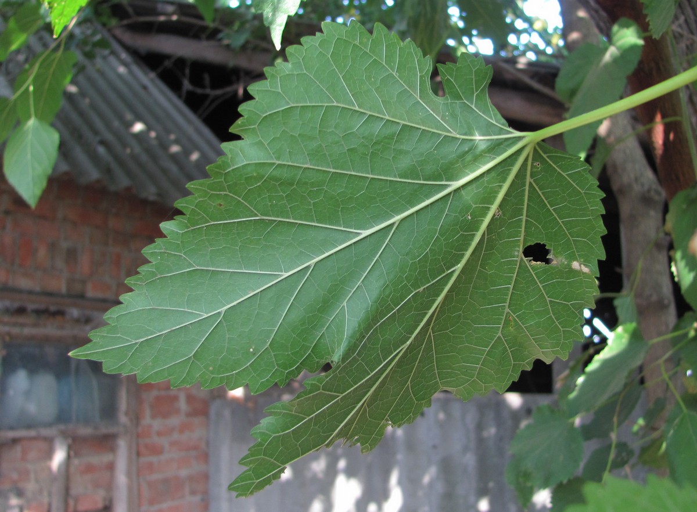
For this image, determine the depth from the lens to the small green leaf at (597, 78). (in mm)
666 mm
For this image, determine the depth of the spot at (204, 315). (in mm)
489 mm
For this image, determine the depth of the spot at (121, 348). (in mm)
478 mm
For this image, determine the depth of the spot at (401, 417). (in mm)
519 mm
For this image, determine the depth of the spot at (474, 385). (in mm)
526 mm
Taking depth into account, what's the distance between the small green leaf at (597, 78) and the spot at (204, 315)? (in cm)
34 cm
